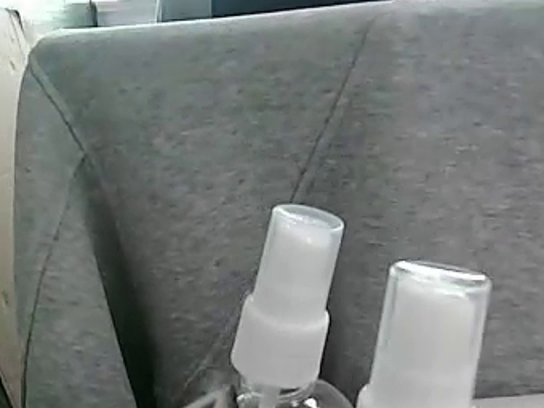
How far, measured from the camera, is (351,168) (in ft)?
1.159

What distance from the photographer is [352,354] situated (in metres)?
0.387

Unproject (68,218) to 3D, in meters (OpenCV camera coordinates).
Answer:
(-0.104, 0.008, 0.373)

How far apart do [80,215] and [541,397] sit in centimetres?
26.0

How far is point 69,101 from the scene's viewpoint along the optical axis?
36.7 centimetres

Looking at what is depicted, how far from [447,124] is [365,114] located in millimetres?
40

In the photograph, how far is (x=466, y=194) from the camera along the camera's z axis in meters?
0.360

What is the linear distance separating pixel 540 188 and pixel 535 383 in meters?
0.106

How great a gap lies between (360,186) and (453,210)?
4.9cm

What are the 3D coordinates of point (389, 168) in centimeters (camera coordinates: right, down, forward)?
(5.7, -1.7, 35.2)

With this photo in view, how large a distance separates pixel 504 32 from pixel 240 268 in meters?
0.171

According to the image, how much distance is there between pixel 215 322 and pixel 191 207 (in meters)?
0.063

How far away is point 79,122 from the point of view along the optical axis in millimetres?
370

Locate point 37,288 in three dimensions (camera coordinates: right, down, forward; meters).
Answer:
(-0.119, 0.043, 0.370)

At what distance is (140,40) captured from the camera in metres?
0.355

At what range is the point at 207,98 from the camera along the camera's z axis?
1.177 ft

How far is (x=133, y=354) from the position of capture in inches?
15.60

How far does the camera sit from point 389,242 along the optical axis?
0.355 meters
